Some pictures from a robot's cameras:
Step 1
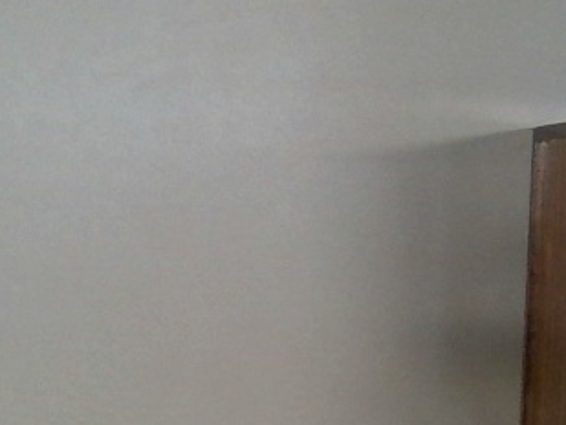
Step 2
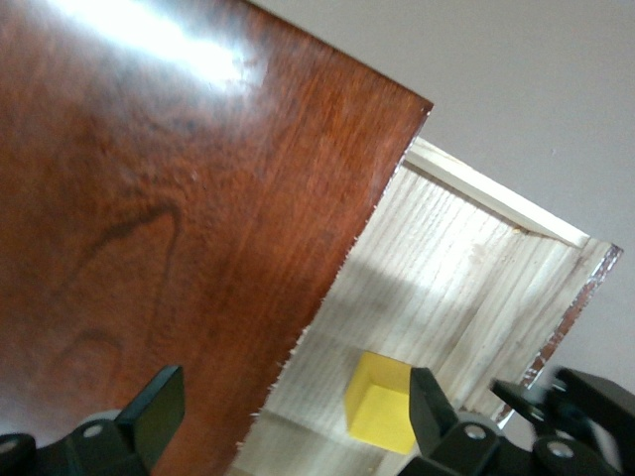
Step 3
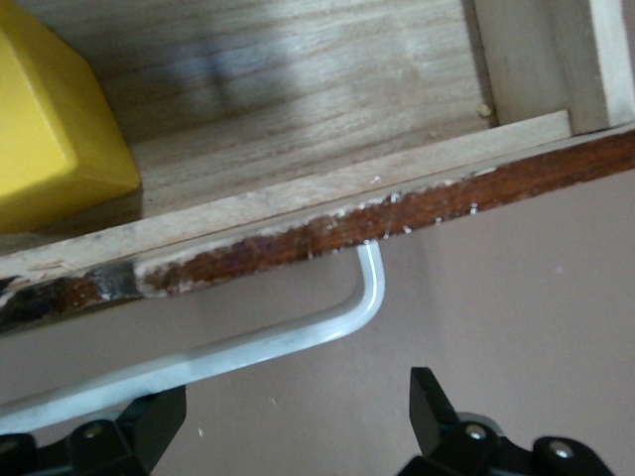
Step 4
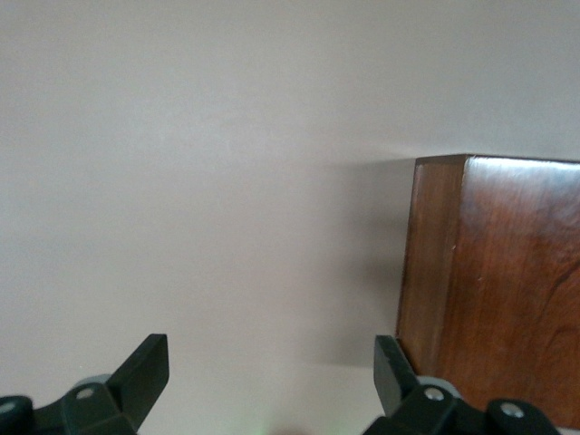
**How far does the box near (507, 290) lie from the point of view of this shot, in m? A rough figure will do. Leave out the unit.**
0.43

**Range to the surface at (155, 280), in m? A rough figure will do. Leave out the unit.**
0.69

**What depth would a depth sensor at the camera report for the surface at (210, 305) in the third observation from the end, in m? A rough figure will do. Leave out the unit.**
0.22

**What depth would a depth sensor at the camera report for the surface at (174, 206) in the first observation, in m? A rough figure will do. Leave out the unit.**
0.66

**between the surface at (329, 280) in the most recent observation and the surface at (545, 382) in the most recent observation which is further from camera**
surface at (329, 280) in the most recent observation

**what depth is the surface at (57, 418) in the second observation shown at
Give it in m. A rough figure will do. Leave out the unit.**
0.24

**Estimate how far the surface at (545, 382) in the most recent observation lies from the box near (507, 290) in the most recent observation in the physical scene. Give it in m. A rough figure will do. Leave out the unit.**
0.14

